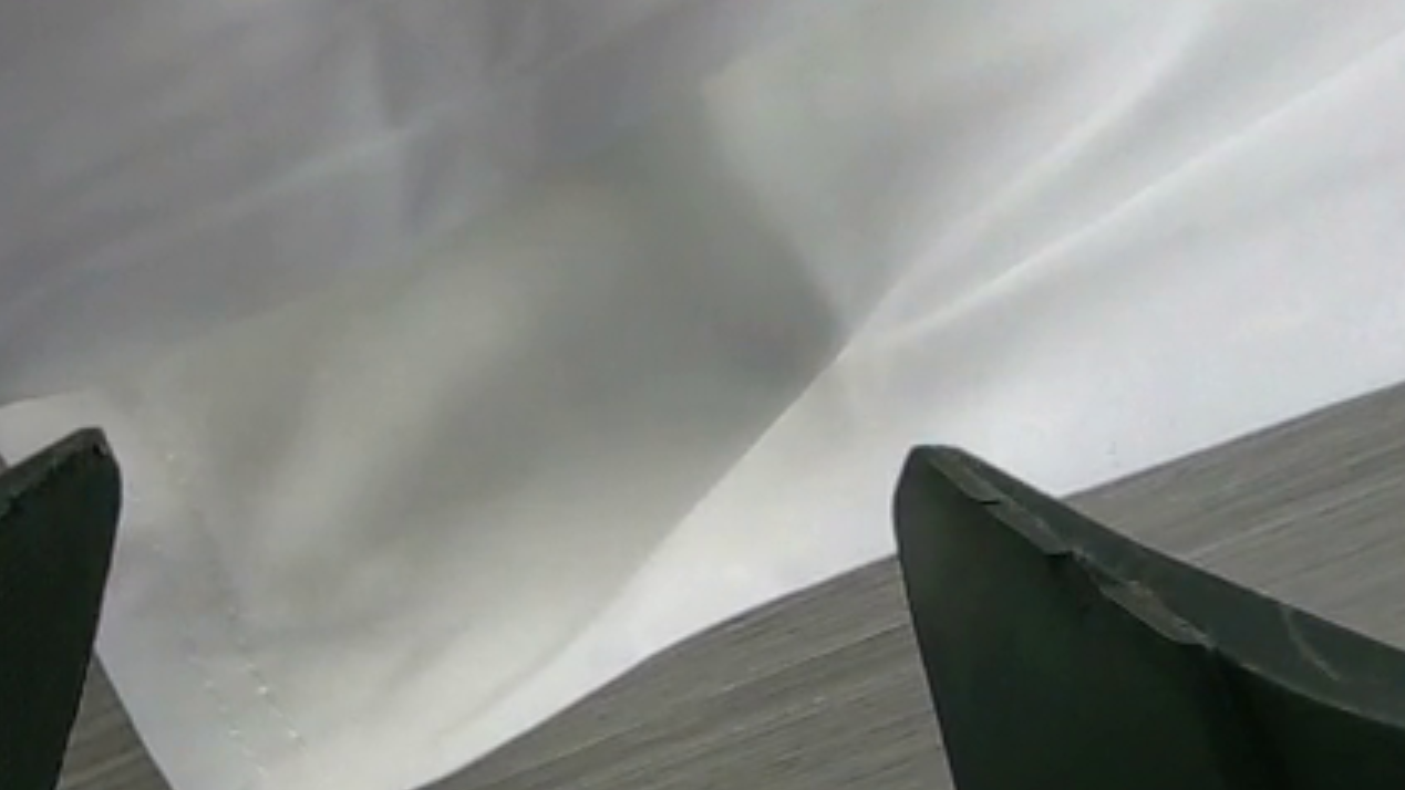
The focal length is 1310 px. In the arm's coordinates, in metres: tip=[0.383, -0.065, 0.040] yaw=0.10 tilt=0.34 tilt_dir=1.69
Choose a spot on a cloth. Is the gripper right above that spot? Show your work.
Cloth: at (526, 31)
Where the gripper would land: (519, 410)
Error right in the image ≈ 0.001 m
Error up in the image ≈ 0.047 m
Image right, in the arm's axes = (cos(yaw), sin(yaw)) = (cos(0.10), sin(0.10)) = (0.995, 0.100)
Image up, in the arm's axes = (-sin(yaw), cos(yaw)) = (-0.100, 0.995)
Move = error right × image right + error up × image up = 0.001 × (0.995, 0.100) + 0.047 × (-0.100, 0.995) = (-0.004, 0.047) m
Target = tip + move = (0.383, -0.065) + (-0.004, 0.047) = (0.379, -0.018) m
Length of the move = √((-0.004)² + 0.047²) = 0.047 m
Lined up (within 0.02 m)? 0.047 ≥ 0.02, so no
